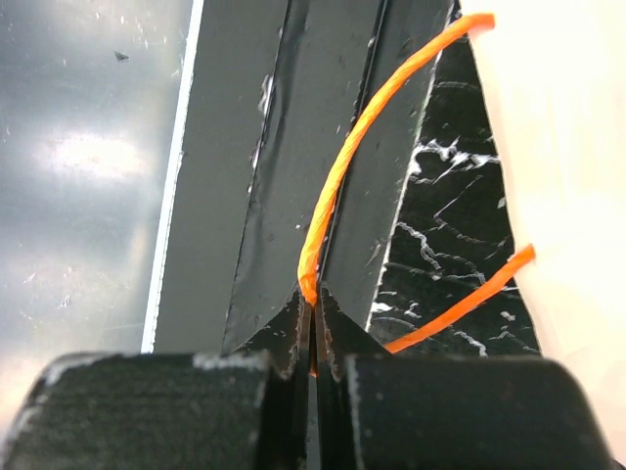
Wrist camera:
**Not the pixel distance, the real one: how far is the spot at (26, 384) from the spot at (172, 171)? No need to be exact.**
The spot at (172, 171) lies at a distance from the spot at (26, 384) of about 244mm.

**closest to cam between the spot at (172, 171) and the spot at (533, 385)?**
In the depth comparison of the spot at (172, 171) and the spot at (533, 385), the closer one is the spot at (533, 385).

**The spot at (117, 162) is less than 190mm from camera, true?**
no

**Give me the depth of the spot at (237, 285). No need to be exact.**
The depth of the spot at (237, 285) is 289mm.

